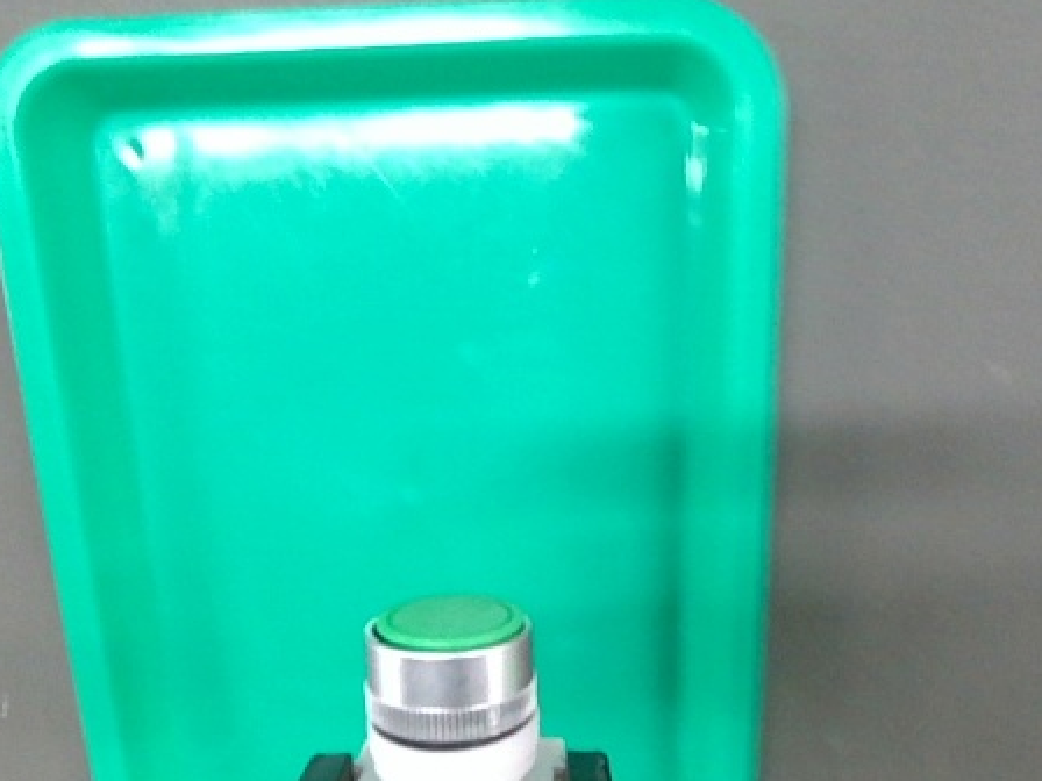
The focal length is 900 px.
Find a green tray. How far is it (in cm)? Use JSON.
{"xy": [394, 296], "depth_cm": 32.9}
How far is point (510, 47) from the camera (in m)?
0.287
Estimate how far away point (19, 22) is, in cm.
31.0
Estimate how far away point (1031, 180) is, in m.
0.308
